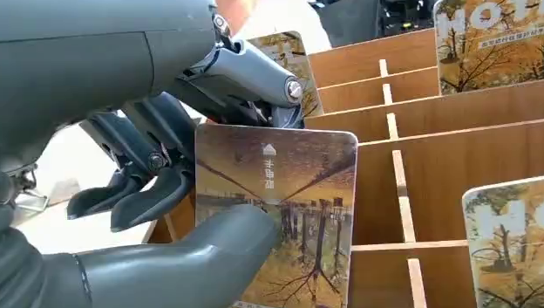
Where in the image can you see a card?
(276, 224)

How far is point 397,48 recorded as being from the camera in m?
0.284

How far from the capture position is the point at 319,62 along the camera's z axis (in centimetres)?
30.6

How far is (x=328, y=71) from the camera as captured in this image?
304mm

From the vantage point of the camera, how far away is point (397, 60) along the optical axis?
11.24 inches
